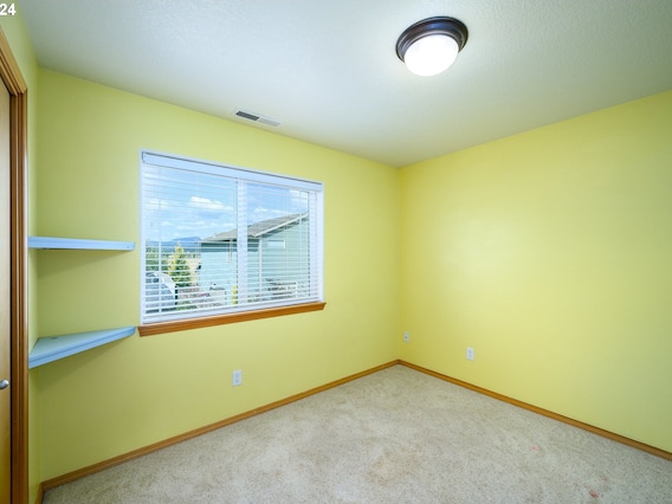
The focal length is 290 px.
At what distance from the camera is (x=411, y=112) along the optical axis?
2296 millimetres

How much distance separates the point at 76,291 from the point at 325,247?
1953 millimetres

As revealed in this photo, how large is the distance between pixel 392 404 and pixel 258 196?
2.26m

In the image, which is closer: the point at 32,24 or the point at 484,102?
the point at 32,24

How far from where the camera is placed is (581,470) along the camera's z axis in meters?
1.85

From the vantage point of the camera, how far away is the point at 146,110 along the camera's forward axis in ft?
6.84

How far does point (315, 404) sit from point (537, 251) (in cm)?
244

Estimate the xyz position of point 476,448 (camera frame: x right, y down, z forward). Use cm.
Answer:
(100, 140, 208)

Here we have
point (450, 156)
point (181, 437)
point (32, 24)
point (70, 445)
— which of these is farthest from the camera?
point (450, 156)

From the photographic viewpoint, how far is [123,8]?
1351mm

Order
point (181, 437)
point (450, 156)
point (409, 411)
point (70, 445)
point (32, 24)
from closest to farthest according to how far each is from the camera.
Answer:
point (32, 24) → point (70, 445) → point (181, 437) → point (409, 411) → point (450, 156)

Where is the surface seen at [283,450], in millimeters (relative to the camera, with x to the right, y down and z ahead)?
(-369, 1398, 2085)

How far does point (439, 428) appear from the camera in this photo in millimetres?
2321

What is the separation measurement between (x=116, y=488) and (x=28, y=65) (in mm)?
2359

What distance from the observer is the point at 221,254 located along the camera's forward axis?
8.12 feet

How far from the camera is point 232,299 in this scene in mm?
2533

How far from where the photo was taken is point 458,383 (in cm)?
309

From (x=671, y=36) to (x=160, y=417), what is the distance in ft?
12.4

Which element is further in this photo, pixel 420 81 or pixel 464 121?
pixel 464 121

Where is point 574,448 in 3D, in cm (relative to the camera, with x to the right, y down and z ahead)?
(169, 140, 206)

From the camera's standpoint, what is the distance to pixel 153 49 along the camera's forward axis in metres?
1.61

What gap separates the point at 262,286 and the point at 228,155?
1.17 metres

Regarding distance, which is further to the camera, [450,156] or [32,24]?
[450,156]
